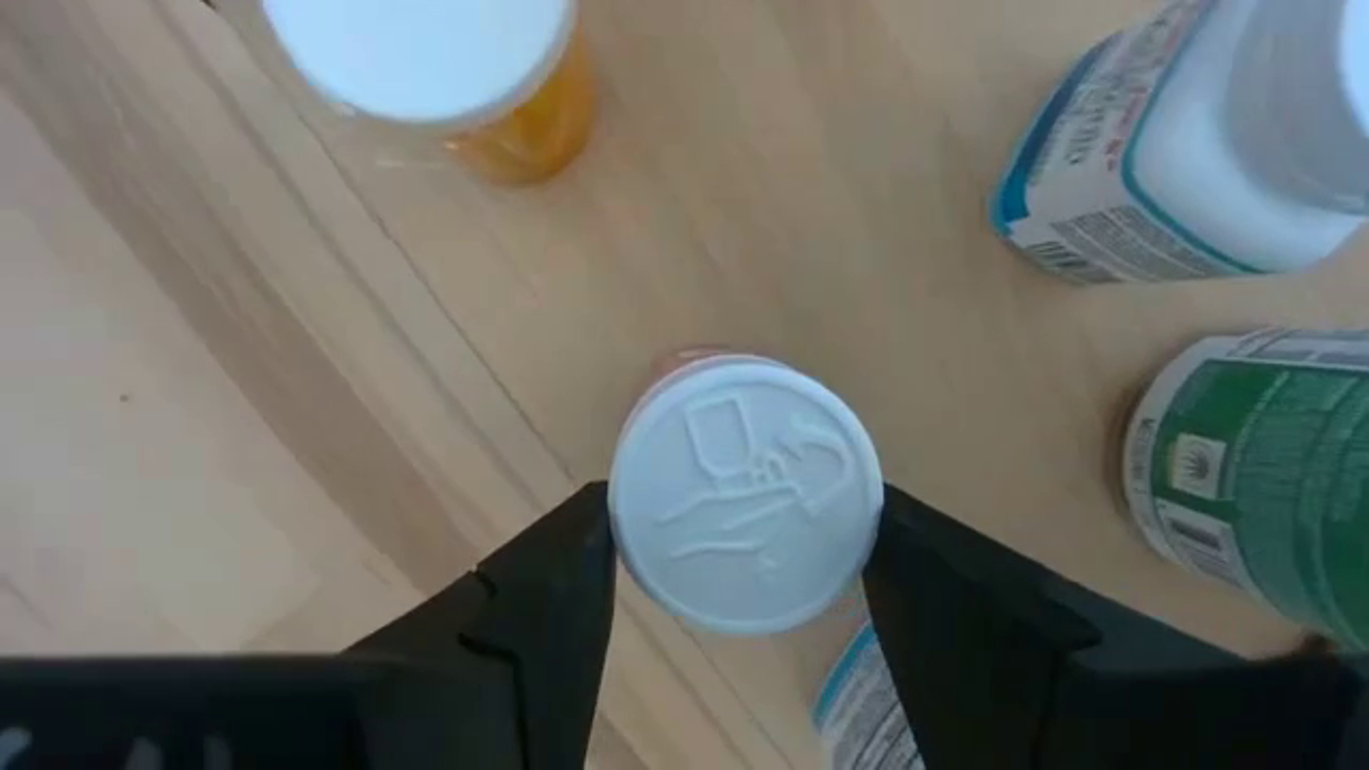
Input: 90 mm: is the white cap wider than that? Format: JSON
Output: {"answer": false}
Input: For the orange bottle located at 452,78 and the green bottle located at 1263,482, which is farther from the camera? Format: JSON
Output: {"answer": "green bottle"}
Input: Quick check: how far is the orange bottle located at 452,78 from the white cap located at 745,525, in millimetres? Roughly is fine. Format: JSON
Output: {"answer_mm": 77}
